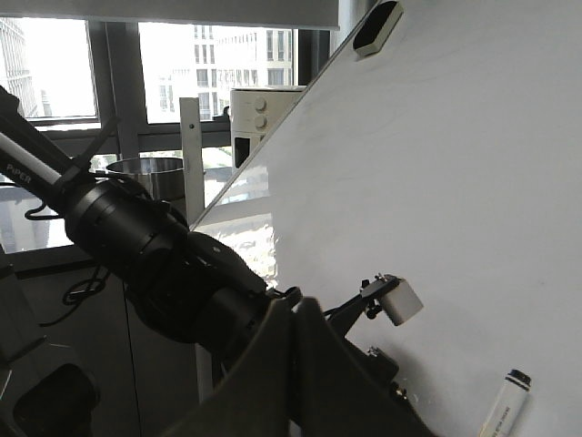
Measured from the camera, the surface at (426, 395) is 0.363 m away.
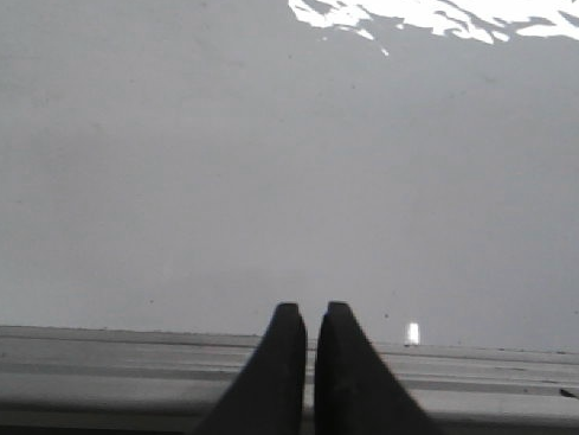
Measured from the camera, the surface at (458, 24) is 0.198 m away.
